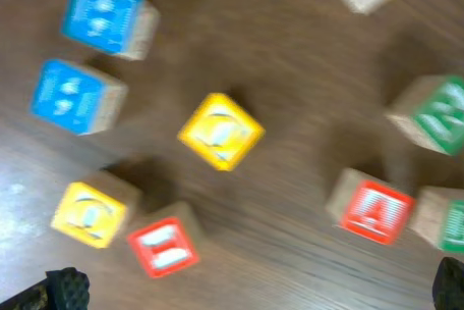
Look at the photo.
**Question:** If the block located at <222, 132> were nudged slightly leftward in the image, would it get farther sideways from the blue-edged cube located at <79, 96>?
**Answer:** No.

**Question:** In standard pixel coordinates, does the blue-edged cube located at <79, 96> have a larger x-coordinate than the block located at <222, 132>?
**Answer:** No.

